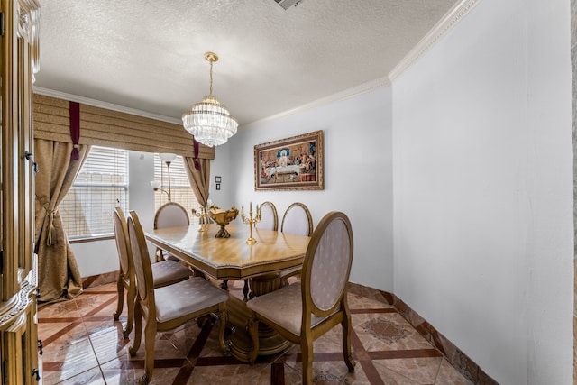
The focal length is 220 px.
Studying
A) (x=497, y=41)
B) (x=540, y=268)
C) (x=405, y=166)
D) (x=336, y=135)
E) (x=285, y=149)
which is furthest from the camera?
(x=285, y=149)

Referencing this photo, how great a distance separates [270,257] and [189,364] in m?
0.96

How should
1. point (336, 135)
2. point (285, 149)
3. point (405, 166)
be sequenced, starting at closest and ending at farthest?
point (405, 166)
point (336, 135)
point (285, 149)

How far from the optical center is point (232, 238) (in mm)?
2092

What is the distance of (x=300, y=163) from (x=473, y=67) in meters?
2.09

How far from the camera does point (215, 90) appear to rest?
2.72 metres

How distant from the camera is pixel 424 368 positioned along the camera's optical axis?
152cm

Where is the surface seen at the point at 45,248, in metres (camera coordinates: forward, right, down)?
(2.57, -2.78, 0.64)

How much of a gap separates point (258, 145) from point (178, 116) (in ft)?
4.42

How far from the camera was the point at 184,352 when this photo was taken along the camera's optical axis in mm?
1676

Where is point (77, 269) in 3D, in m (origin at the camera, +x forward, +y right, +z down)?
(2.68, -2.52, 0.91)

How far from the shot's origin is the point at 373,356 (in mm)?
1648

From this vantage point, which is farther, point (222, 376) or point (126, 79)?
point (126, 79)

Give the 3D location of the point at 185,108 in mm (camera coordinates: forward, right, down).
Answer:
(3281, -1506, -1223)

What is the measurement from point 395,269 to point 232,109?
3009mm

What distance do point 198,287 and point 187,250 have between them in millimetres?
308

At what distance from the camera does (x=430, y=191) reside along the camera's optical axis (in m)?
1.84

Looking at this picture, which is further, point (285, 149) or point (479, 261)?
point (285, 149)

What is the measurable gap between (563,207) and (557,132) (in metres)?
0.33

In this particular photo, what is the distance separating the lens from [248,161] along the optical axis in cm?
407

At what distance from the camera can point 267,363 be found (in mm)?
1558

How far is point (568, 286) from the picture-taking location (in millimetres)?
959

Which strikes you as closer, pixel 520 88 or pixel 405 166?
pixel 520 88
